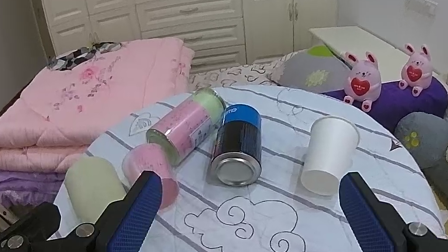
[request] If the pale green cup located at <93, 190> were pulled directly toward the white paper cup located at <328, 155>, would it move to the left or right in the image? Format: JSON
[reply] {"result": "right"}
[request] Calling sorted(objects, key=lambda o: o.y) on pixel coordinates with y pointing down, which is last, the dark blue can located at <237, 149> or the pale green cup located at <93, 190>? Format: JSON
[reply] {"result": "the pale green cup"}
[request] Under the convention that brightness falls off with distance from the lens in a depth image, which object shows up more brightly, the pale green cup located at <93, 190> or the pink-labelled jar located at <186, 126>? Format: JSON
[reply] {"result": "the pale green cup"}
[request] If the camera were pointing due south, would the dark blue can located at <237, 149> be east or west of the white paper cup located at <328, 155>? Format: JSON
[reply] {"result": "east"}
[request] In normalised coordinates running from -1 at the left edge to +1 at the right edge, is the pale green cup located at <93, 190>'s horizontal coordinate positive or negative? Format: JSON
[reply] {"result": "negative"}
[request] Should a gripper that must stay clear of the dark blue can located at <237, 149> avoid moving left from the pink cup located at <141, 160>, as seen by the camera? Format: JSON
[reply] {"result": "no"}
